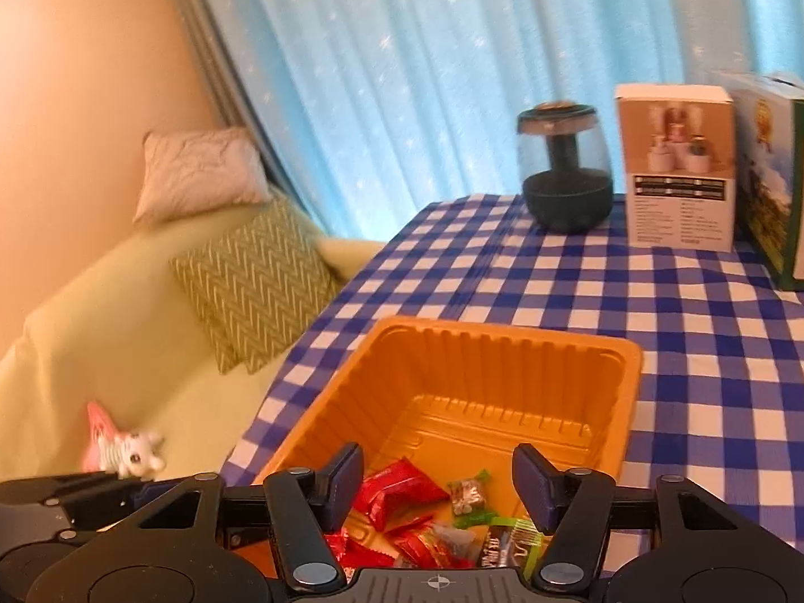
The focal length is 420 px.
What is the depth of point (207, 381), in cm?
110.8
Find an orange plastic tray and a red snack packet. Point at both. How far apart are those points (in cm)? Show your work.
Orange plastic tray: pixel (449, 397), depth ≈ 35.7 cm
Red snack packet: pixel (396, 486), depth ≈ 26.5 cm
Offset in the image plane ≈ 6.1 cm
Depth offset = 35.7 − 26.5 = 9.2 cm
Straight-line distance = √(offset in the image plane² + depth offset²) = √(6.1² + 9.2²) = 11.0 cm
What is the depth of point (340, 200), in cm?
127.1
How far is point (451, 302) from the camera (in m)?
0.465
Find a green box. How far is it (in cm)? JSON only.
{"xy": [781, 188], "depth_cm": 28.4}
